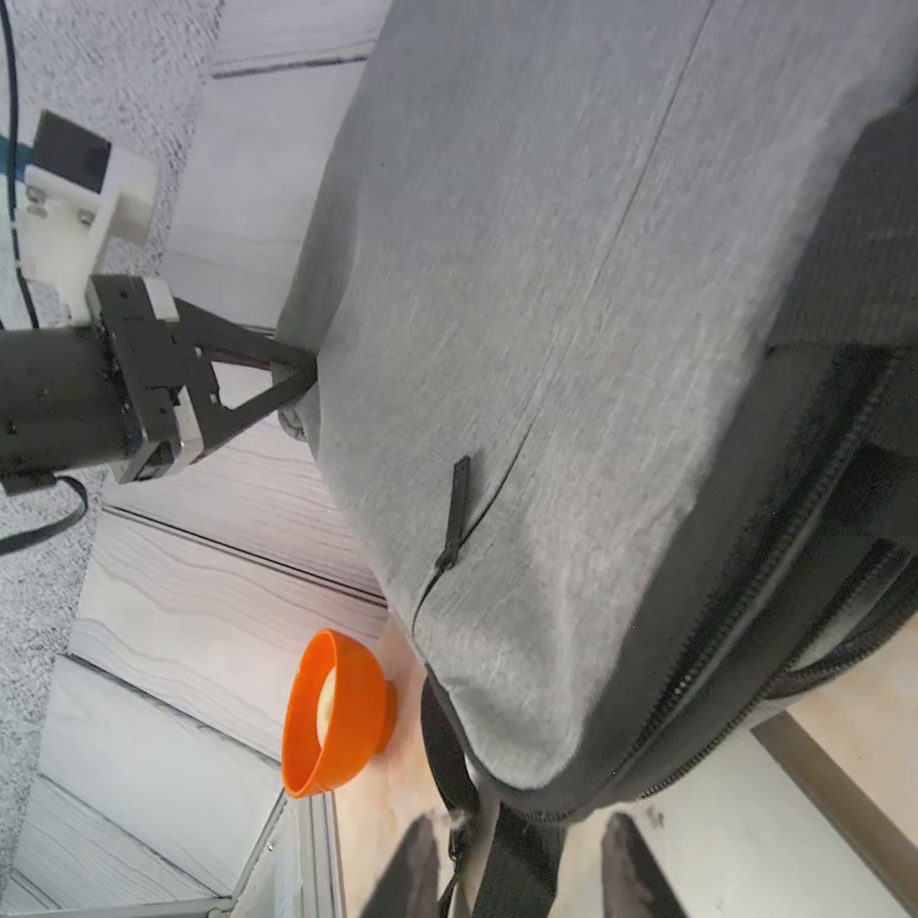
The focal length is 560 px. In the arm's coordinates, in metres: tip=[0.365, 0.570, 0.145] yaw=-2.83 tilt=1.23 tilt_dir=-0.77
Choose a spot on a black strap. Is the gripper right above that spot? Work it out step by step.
Black strap: at (512, 885)
Going straight down, the gripper lands at: (851, 827)
Gap right in the image ≈ -0.136 m
Gap up in the image ≈ -0.019 m
Image right, in the arm's axes = (cos(yaw), sin(yaw)) = (cos(-2.83), sin(-2.83)) = (-0.952, -0.307)
Image up, in the arm's axes = (-sin(yaw), cos(yaw)) = (0.307, -0.952)
Move = gap right · image right + gap up · image up = -0.136 · (-0.952, -0.307) + (-0.019) · (0.307, -0.952) = (0.124, 0.060) m
Target = tip + move = (0.365, 0.570) + (0.124, 0.060) = (0.489, 0.630) m
Length of the move = √(0.124² + 0.060²) = 0.138 m
Lined up (within 0.02 m)? 0.138 ≥ 0.02, so no
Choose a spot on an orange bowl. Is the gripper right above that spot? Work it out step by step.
Orange bowl: at (337, 718)
Going straight down, the gripper lands at: (851, 827)
Gap right in the image ≈ -0.311 m
Gap up in the image ≈ 0.060 m
Image right, in the arm's axes = (cos(yaw), sin(yaw)) = (cos(-2.83), sin(-2.83)) = (-0.952, -0.307)
Image up, in the arm's axes = (-sin(yaw), cos(yaw)) = (0.307, -0.952)
Move = gap right · image right + gap up · image up = -0.311 · (-0.952, -0.307) + 0.060 · (0.307, -0.952) = (0.314, 0.038) m
Target = tip + move = (0.365, 0.570) + (0.314, 0.038) = (0.679, 0.608) m
Length of the move = √(0.314² + 0.038²) = 0.316 m
Lined up (within 0.02 m)? 0.316 ≥ 0.02, so no
